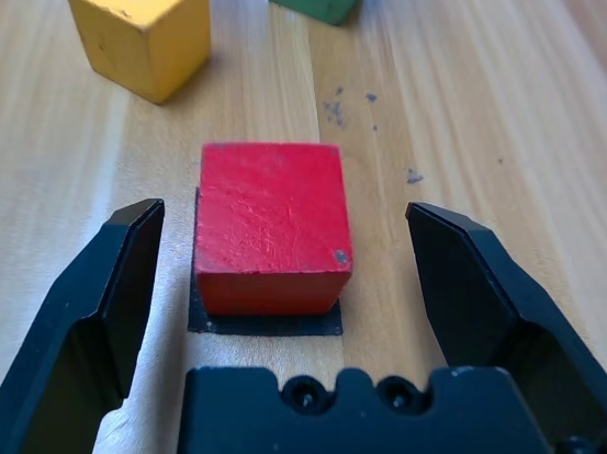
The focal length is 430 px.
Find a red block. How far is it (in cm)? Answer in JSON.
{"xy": [272, 222], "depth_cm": 11.2}
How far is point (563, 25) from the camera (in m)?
0.21
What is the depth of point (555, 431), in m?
0.07
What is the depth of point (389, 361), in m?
0.13
